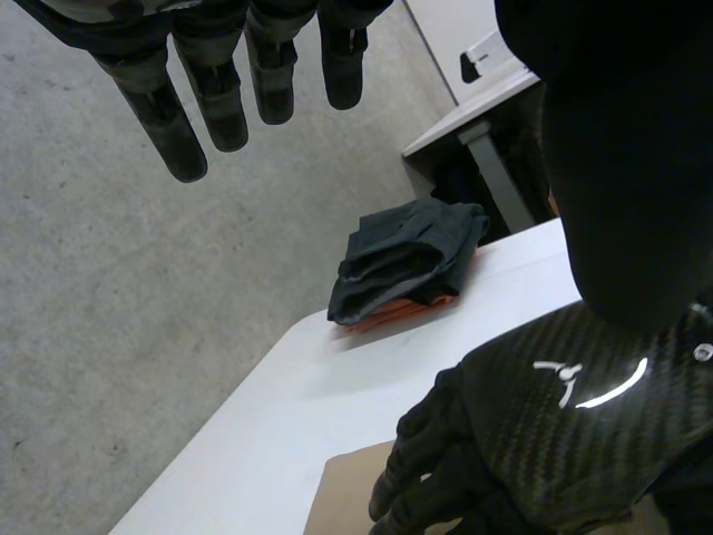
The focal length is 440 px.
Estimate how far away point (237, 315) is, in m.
0.866
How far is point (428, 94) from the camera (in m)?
2.263
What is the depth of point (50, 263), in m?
0.634
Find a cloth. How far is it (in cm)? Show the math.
Pixel: (414, 244)
Opposite edges: (339, 274), (480, 236)
Apparent size = sqrt((480 - 339)^2 + (274 - 236)^2) = 146 px
Real size: about 20.6 cm
Depth = focal length * real size / apparent size = 440 * 20.6 / 146 = 62.1 cm
